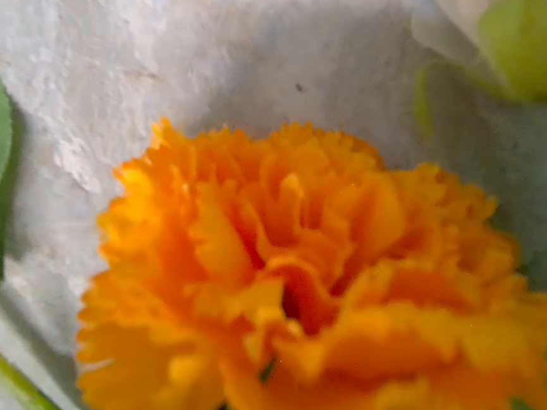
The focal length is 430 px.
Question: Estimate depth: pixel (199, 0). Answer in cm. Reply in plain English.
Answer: The estimated depth of pixel (199, 0) from the camera is 9.3 centimeters.

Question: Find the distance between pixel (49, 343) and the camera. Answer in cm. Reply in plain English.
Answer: The camera sees pixel (49, 343) at a depth of 10.4 centimeters.

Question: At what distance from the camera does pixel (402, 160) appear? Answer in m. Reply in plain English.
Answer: The estimated depth of pixel (402, 160) from the camera is 0.099 meters.

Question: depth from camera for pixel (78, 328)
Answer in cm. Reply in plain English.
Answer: In this image, the depth of pixel (78, 328) is roughly 10.3 centimeters.

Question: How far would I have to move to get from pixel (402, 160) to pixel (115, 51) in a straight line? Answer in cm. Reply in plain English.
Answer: Pixel (115, 51) lies at a distance from pixel (402, 160) of about 7.0 centimeters.

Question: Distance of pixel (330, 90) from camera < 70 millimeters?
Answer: Nope.

